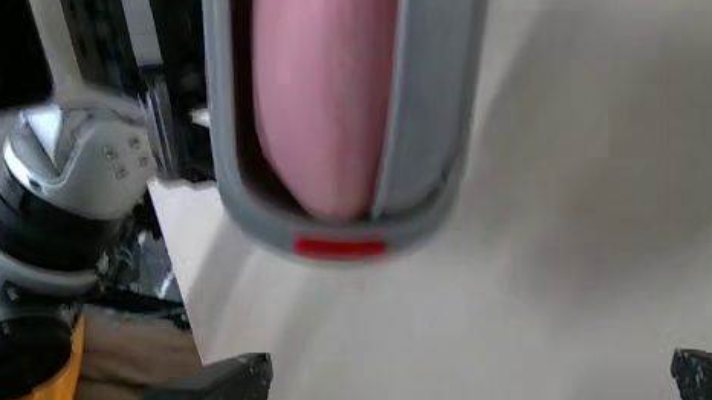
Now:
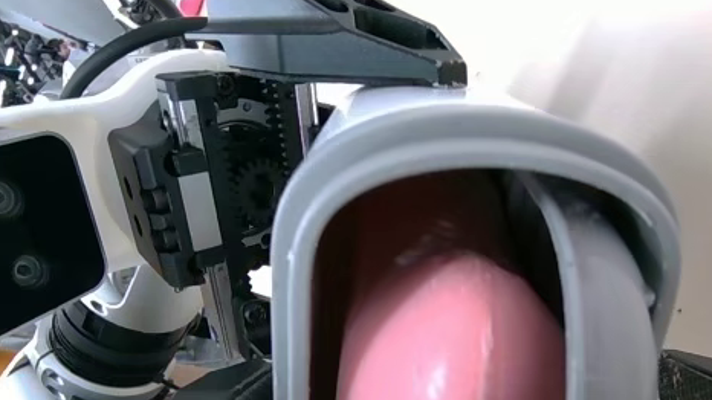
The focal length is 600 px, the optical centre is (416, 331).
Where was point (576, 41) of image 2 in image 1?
out of view
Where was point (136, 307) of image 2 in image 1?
[75, 188]
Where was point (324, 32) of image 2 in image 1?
out of view
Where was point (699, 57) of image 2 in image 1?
out of view
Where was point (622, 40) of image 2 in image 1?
out of view
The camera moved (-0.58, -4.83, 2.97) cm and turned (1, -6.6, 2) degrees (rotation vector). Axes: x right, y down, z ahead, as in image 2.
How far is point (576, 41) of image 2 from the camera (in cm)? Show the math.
Same point in image 1: out of view, so can't triangulate
Depth by eye ≈ 17.8 cm
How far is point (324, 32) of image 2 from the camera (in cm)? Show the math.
Same point in image 1: out of view, so can't triangulate
Depth by eye ≈ 9.8 cm
